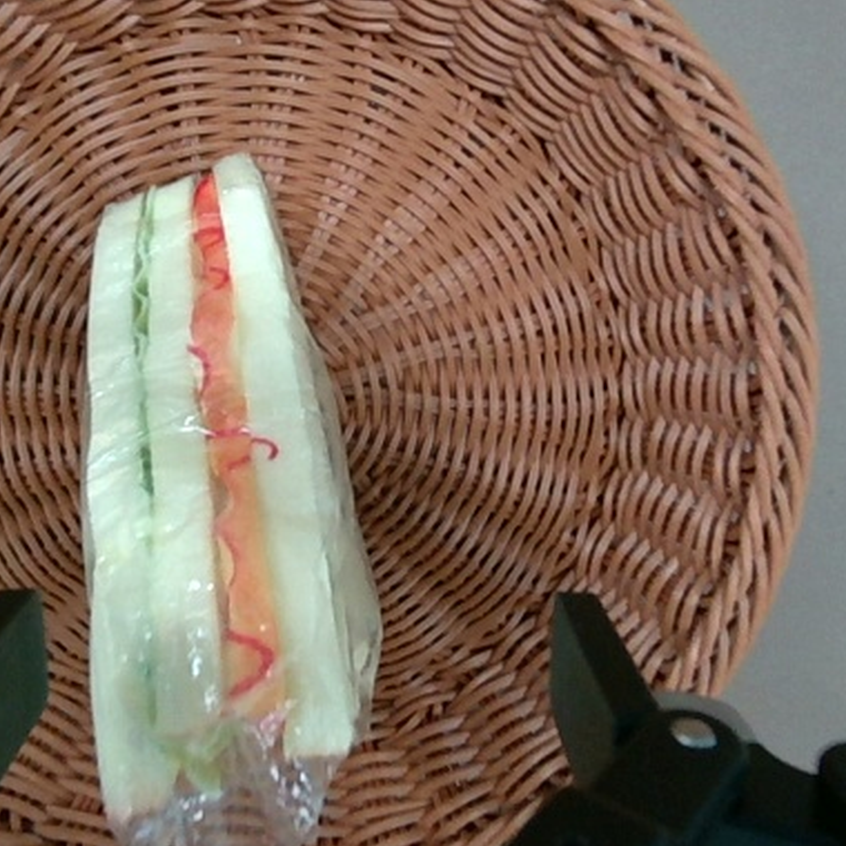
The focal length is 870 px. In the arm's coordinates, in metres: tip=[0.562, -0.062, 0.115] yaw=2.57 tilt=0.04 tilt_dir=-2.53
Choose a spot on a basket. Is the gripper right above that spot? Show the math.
Basket: at (548, 252)
Spot straight below the gripper: (304, 606)
Offset right in the image ≈ 0.068 m
Offset up in the image ≈ 0.063 m
Image right, in the arm's axes = (cos(yaw), sin(yaw)) = (cos(2.57), sin(2.57)) = (-0.841, 0.541)
Image up, in the arm's axes = (-sin(yaw), cos(yaw)) = (-0.541, -0.841)
Move = offset right × image right + offset up × image up = 0.068 × (-0.841, 0.541) + 0.063 × (-0.541, -0.841) = (-0.091, -0.016) m
Goal = tip + move = (0.562, -0.062) + (-0.091, -0.016) = (0.471, -0.078) m
Length of the move = √((-0.091)² + (-0.016)²) = 0.092 m
Lined up (within 0.02 m)? 0.092 ≥ 0.02, so no
